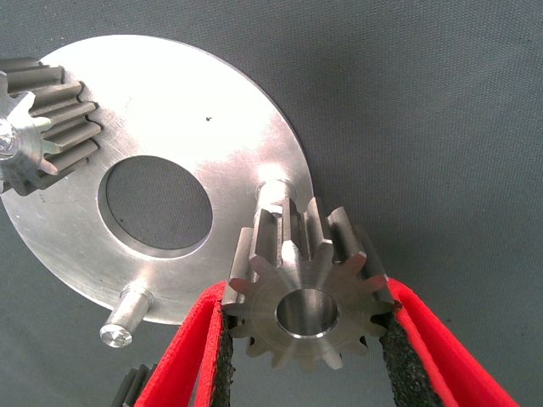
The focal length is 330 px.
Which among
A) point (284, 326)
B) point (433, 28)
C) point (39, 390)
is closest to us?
point (284, 326)

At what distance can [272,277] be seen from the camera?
74 millimetres

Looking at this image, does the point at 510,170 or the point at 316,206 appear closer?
the point at 316,206

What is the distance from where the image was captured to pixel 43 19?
113mm

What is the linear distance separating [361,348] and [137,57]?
0.116m

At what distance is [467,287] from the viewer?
0.160 metres

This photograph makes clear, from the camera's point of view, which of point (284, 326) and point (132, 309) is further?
point (132, 309)

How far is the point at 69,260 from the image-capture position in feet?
0.505

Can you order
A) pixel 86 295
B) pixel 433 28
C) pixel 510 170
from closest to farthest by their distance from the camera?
pixel 433 28 → pixel 510 170 → pixel 86 295

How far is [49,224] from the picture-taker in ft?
0.473

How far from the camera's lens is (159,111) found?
12.0 cm

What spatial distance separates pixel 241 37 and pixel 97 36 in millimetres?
51

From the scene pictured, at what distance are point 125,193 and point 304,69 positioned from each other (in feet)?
0.300

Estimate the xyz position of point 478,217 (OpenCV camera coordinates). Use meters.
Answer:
(0.089, 0.003, 0.141)

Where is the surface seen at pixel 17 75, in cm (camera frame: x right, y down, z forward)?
(-7.5, -3.9, 9.4)

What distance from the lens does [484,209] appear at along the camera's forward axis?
14.0 cm

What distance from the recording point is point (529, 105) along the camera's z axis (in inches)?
4.69

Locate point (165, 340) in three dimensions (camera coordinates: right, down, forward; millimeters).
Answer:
(-63, 76, 189)

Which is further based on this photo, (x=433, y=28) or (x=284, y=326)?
(x=433, y=28)

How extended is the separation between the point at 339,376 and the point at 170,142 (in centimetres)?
16.9

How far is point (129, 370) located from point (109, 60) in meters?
0.182

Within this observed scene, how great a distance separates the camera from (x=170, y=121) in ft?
0.398
